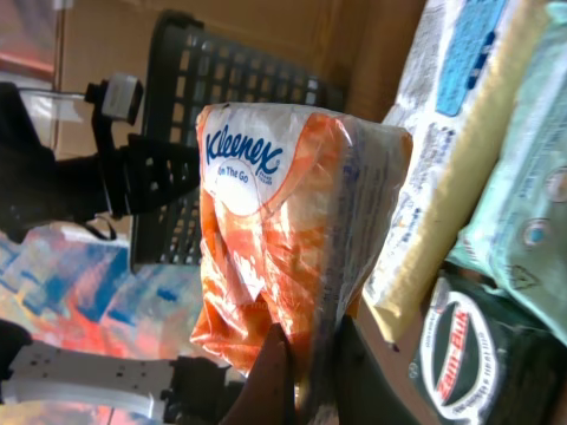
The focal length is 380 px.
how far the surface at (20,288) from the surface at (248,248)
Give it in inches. About 50.7 inches.
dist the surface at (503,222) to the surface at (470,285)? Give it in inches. It's about 1.9 inches.
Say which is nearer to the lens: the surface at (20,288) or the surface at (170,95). The surface at (170,95) sits closer.
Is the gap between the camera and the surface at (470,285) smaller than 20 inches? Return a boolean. true
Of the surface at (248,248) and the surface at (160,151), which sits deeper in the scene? That's the surface at (160,151).
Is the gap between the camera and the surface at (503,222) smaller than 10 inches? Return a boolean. true
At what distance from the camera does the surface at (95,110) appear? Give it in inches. About 13.8 inches.
